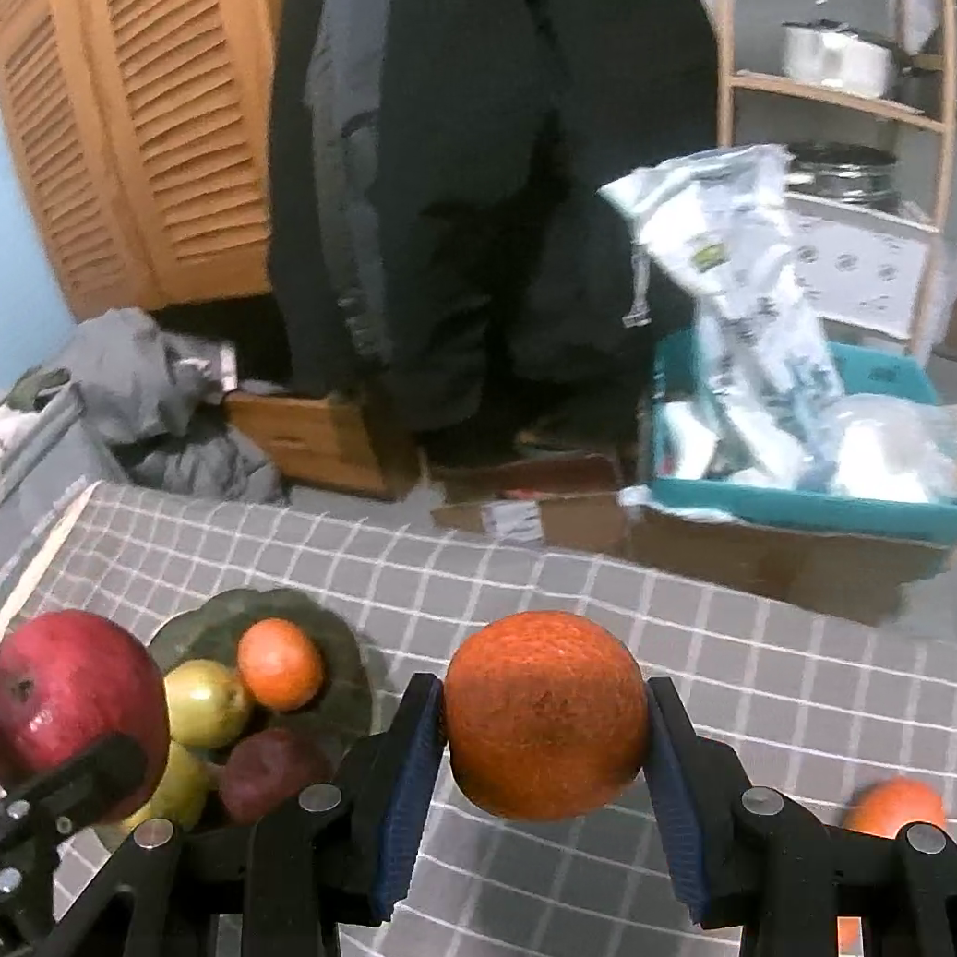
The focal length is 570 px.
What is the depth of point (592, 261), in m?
0.537
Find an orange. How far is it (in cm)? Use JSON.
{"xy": [278, 660], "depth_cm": 34.4}
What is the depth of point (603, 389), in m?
0.658
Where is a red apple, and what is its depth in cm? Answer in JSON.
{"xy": [273, 763], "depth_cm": 28.3}
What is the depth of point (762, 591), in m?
0.592
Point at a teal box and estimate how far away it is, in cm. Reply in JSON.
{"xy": [867, 372], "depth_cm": 62.1}
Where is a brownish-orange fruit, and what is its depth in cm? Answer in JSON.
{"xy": [544, 697], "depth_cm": 9.7}
